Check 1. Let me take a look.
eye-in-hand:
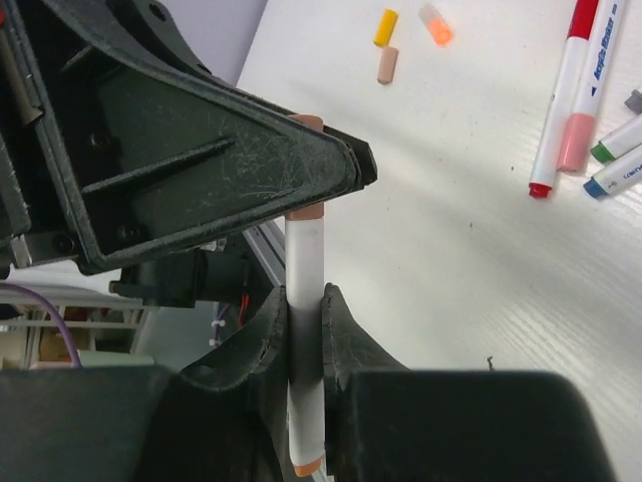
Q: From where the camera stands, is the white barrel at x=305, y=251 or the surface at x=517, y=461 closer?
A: The surface at x=517, y=461
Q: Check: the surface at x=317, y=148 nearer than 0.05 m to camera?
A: No
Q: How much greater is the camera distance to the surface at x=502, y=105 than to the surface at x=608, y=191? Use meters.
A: Roughly 0.060 m
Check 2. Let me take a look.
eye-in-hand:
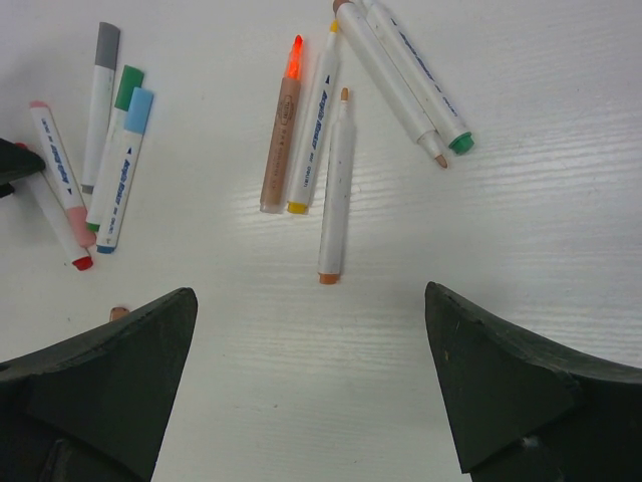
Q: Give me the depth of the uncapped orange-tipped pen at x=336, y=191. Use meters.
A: Roughly 0.227 m
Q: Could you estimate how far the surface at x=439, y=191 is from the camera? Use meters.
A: Roughly 0.215 m
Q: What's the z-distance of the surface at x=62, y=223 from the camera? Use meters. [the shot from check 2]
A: Roughly 0.314 m
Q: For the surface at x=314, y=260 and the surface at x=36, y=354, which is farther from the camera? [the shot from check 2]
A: The surface at x=314, y=260
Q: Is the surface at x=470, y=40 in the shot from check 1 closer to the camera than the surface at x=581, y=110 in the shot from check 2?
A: No
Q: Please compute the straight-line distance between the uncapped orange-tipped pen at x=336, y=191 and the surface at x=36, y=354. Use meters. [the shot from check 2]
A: Roughly 0.167 m
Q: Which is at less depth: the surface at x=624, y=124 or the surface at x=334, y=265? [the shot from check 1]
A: The surface at x=624, y=124
